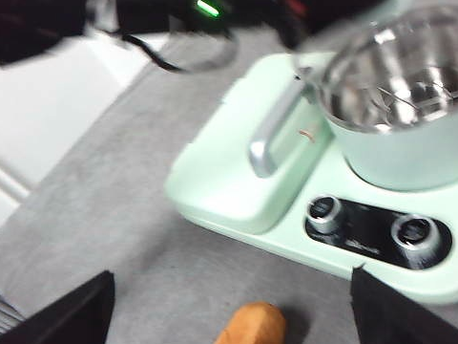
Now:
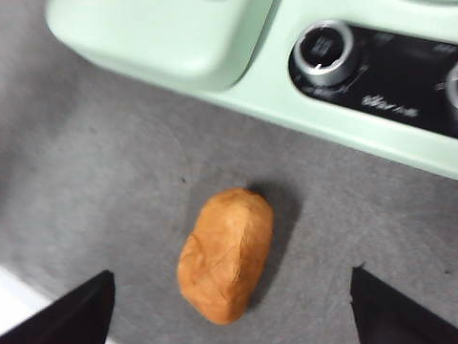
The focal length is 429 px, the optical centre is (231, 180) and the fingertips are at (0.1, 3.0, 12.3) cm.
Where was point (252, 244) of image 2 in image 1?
[266, 338]
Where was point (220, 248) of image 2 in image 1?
[242, 338]
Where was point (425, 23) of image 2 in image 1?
[386, 200]
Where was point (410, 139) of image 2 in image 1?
[375, 267]
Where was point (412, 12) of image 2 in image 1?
[379, 195]
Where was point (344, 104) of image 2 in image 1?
[335, 245]
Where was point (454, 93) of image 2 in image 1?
[396, 235]
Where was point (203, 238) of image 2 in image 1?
[231, 331]
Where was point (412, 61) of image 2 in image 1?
[376, 220]
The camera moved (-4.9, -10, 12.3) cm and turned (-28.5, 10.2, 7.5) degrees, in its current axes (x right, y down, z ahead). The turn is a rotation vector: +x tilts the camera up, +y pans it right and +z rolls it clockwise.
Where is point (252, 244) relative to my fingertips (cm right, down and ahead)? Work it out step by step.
In image 1: (266, 338)
Lens distortion: small
Corrected for the turn = (266, 338) rotated by (28.5, -10.2, -7.5) degrees = (194, 117)
Shift in y = 117 - 244 = -127 px
Pixels from centre = 117 - 180 = -63 px
Depth = (focal length × move down - pixels from centre × move ahead) / shift = (429 × (-10) - (-63) × 12.3) / (-127) = (-4290 - (-774.9)) / (-127) = -3515.1 / (-127) = 27.7 cm
Right of the camera = (x - centre x) × depth / focal length = (252 - 231) × 27.7 / 429 = 1.4 cm
Down from the camera = (y - centre y) × depth / focal length = (244 - 180) × 27.7 / 429 = 4.1 cm
Offset = (right, down, depth) - fingertips = (1.4, 4.1, 27.7) - (0.1, 3.0, 12.3) = (1.3, 1.1, 15.4) cm
Between the fingers? no
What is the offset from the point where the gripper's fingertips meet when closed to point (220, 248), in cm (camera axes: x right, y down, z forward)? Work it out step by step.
In image 1: (242, 338)
Lens distortion: small
Corrected for the turn = (242, 338) rotated by (28.5, -10.2, -7.5) degrees = (171, 120)
Shift in y = 120 - 248 = -128 px
Pixels from centre = 120 - 180 = -60 px
Depth = (focal length × move down - pixels from centre × move ahead) / shift = (429 × (-10) - (-60) × 12.3) / (-128) = (-4290 - (-738)) / (-128) = -3552 / (-128) = 27.8 cm
Right of the camera = (x - centre x) × depth / focal length = (220 - 231) × 27.8 / 429 = -0.7 cm
Down from the camera = (y - centre y) × depth / focal length = (248 - 180) × 27.8 / 429 = 4.4 cm
Offset = (right, down, depth) - fingertips = (-0.7, 4.4, 27.8) - (0.1, 3.0, 12.3) = (-0.8, 1.4, 15.5) cm
Between the fingers? no
